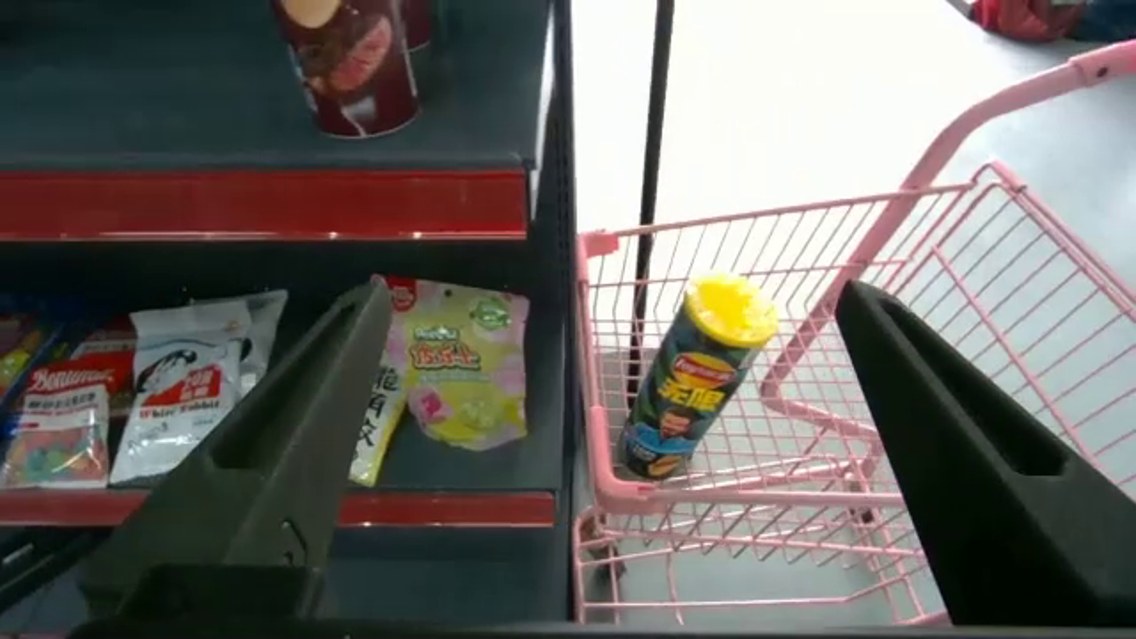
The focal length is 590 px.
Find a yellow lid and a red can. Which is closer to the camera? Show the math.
Yellow lid: at (732, 311), depth ≈ 41.1 cm
Red can: at (345, 34), depth ≈ 31.2 cm
Compare the depths: 31.2 < 41.1
Closer: red can
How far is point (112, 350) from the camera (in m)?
0.748
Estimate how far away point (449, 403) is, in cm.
64.1
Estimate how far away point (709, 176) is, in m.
2.093
